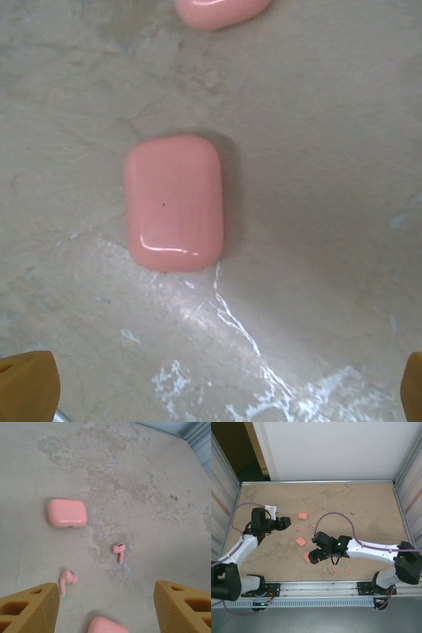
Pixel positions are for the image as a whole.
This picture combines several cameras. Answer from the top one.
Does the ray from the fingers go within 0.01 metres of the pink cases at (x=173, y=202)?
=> Nope
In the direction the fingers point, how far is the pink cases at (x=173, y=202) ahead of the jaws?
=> Around 0.083 metres
